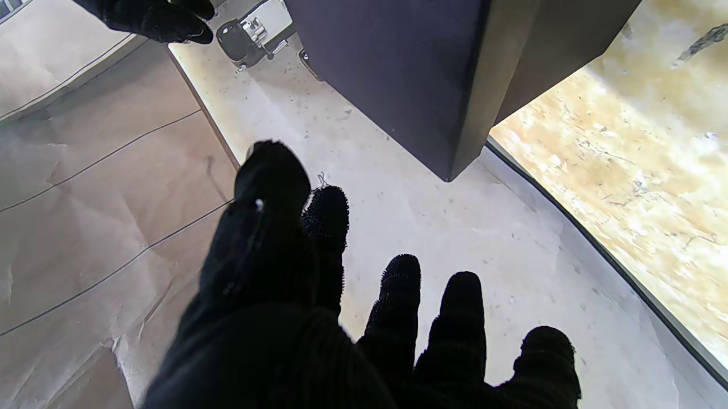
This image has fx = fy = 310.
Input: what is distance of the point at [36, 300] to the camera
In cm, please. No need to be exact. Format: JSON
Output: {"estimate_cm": 42}
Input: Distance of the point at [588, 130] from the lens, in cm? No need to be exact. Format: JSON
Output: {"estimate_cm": 28}
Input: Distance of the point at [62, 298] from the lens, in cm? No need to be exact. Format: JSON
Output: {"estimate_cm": 41}
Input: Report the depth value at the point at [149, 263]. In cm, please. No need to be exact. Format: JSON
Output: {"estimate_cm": 43}
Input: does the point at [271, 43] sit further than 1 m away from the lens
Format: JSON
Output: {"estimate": false}
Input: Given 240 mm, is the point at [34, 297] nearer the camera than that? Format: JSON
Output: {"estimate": false}
